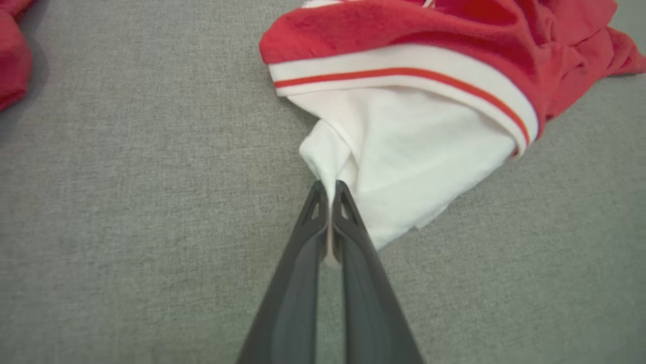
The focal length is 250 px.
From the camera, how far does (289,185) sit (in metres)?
0.13

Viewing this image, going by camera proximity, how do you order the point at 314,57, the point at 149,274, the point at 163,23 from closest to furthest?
the point at 149,274 < the point at 314,57 < the point at 163,23

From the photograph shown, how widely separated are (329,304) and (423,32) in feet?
0.46

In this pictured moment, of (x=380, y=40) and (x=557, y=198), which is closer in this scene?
(x=380, y=40)

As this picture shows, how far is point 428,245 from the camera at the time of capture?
0.13 meters

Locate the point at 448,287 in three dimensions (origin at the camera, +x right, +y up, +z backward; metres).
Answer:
(0.066, -0.059, -0.125)

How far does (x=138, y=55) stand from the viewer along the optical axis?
14.6 cm

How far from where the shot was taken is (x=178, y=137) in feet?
0.43

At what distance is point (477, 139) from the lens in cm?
12.1

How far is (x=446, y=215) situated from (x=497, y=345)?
0.07m

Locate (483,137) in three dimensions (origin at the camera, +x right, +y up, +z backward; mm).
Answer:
(80, 18, -121)

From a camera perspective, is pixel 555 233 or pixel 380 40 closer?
pixel 380 40

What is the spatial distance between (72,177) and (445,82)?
0.19 metres

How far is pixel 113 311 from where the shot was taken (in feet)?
0.33

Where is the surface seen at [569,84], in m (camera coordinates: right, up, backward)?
(0.171, 0.061, -0.162)

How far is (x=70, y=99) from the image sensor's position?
0.13 m

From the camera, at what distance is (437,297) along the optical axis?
123mm

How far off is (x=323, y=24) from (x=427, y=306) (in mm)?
153

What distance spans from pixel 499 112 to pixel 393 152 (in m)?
0.06

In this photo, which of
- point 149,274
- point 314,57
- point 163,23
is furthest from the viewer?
point 163,23

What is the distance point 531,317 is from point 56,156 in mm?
263

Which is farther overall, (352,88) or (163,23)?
(163,23)

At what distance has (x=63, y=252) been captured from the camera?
4.12 inches
